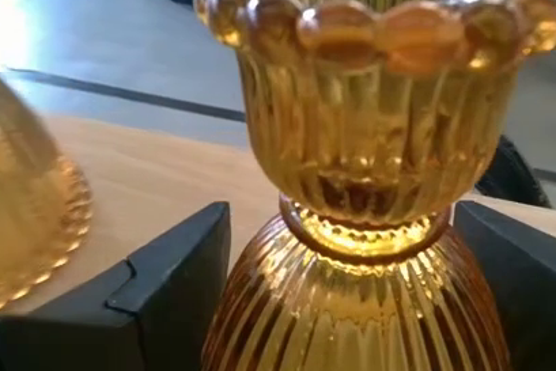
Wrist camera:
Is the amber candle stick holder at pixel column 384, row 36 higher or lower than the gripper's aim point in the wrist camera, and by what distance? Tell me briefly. 0.05 m up in the wrist view.
